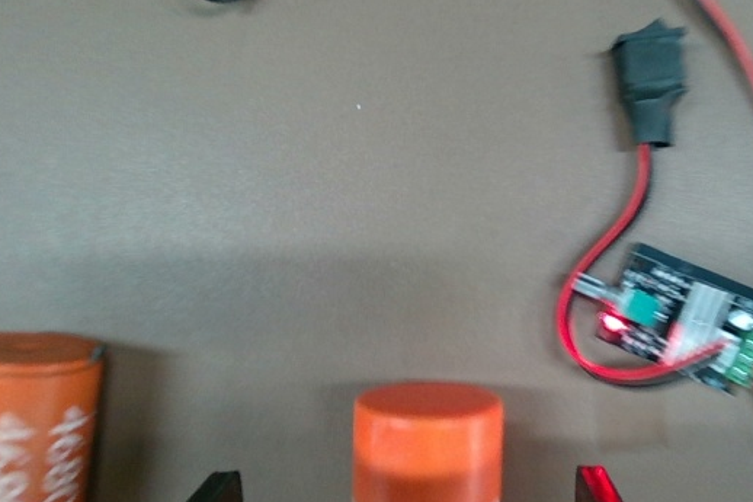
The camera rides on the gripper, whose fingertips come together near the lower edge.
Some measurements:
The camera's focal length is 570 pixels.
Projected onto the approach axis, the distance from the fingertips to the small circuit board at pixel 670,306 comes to 1 in.
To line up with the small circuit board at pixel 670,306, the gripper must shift right.
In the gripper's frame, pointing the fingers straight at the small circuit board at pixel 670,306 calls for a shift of 3 in to the right and 2 in up.
